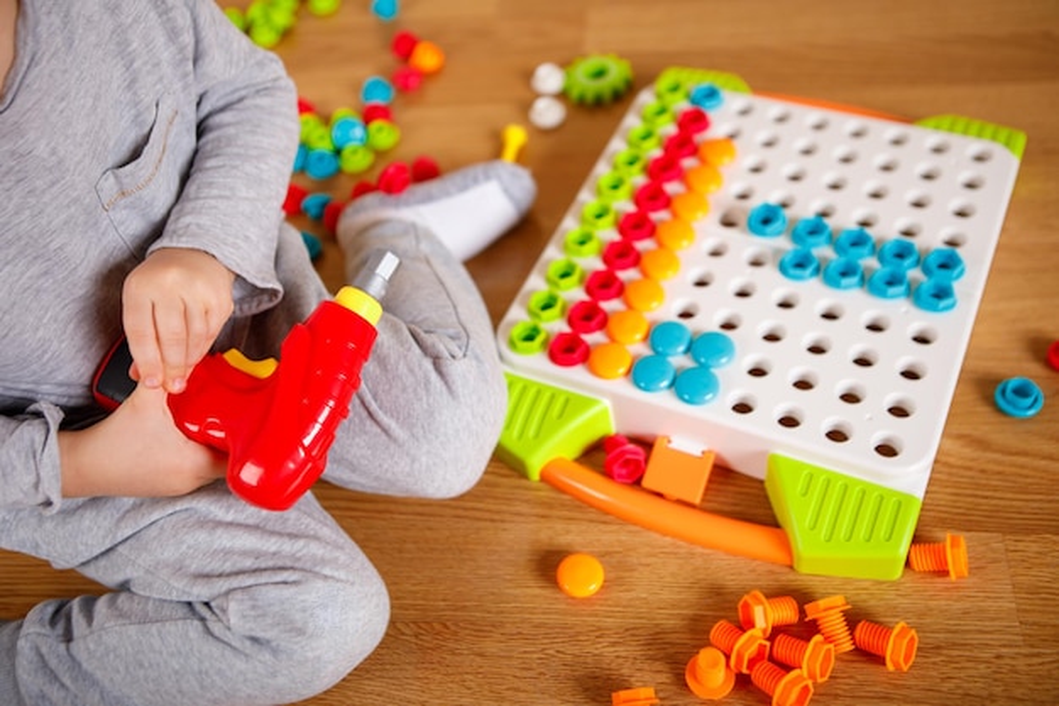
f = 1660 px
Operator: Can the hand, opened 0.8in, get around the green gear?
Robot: No
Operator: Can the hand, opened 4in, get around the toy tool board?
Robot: No
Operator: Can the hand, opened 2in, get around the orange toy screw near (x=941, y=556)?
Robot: Yes
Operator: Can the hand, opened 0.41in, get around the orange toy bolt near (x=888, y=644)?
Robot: No
